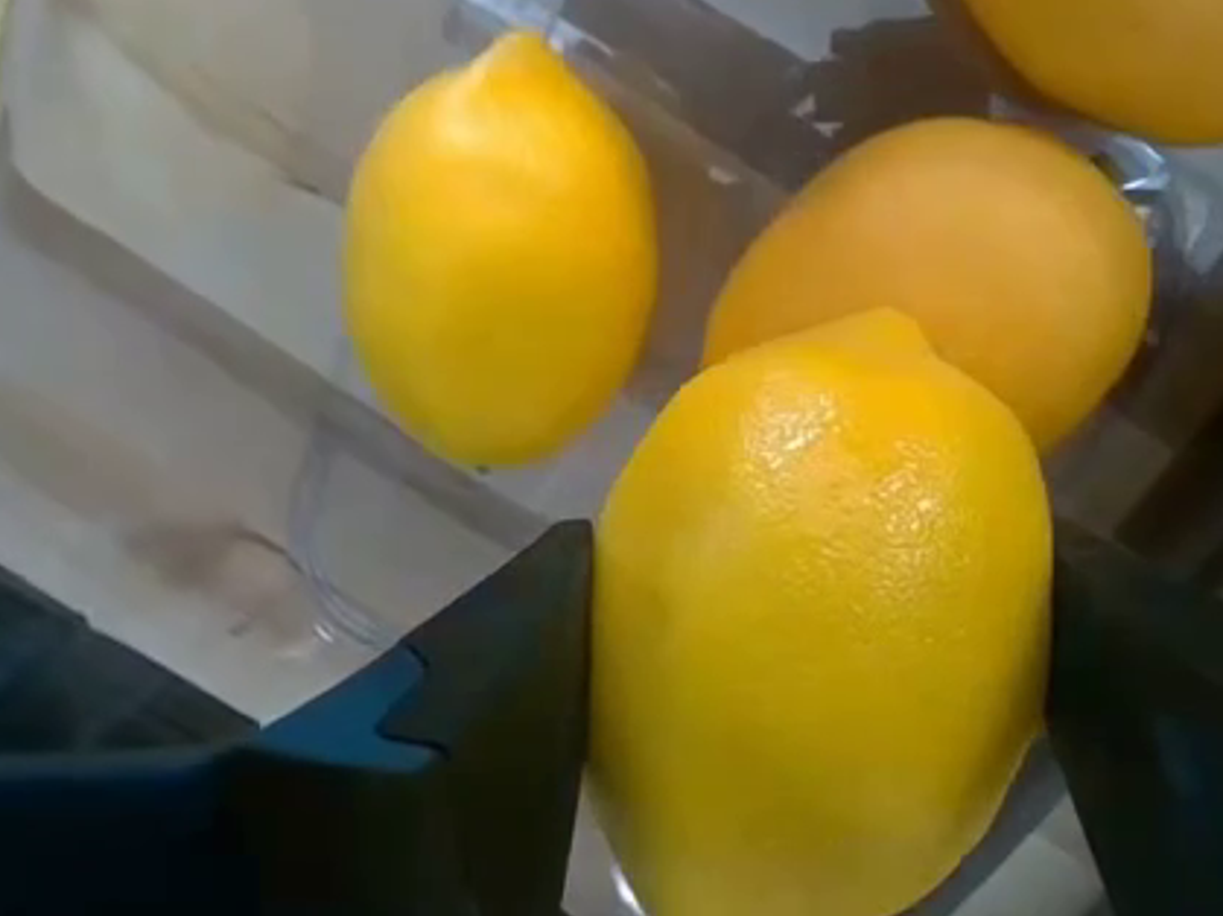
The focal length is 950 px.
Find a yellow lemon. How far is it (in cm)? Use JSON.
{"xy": [503, 214], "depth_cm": 14.1}
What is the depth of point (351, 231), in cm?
15.1
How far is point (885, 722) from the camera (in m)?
0.084
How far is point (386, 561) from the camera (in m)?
0.218
